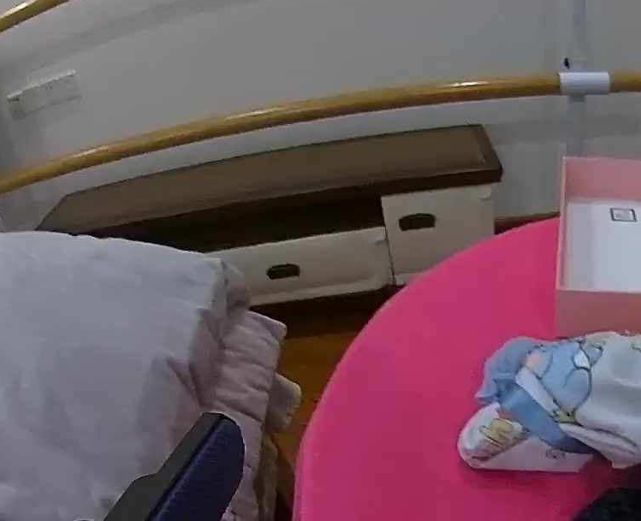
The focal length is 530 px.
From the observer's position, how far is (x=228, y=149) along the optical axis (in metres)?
1.551

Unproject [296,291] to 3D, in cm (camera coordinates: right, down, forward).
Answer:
(-6.5, 8.1, 144.5)

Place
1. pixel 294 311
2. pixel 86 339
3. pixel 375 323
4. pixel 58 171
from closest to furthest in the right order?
pixel 375 323
pixel 86 339
pixel 58 171
pixel 294 311

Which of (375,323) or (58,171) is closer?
(375,323)

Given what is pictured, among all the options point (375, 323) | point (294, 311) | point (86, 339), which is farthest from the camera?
point (294, 311)

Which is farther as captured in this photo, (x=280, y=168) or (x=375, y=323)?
(x=280, y=168)

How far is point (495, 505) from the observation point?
239mm

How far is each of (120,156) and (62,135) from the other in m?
0.477

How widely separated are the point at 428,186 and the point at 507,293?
902 mm

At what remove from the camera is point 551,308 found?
344 mm

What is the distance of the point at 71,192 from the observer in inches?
65.63

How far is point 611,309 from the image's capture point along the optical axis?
0.304 metres

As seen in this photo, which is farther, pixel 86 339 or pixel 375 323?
pixel 86 339

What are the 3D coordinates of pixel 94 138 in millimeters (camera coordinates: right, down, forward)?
(-734, -371, 1573)

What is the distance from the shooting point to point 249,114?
1.197m

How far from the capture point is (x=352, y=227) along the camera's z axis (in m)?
1.345

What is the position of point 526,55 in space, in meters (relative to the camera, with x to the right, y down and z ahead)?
(0.543, -0.577, 1.336)

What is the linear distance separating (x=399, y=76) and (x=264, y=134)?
1.349 ft

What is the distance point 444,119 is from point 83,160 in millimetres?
992

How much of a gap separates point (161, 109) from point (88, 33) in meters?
0.338

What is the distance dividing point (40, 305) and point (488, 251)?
17.47 inches

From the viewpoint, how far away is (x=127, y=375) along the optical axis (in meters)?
0.457

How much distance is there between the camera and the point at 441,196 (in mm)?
1270
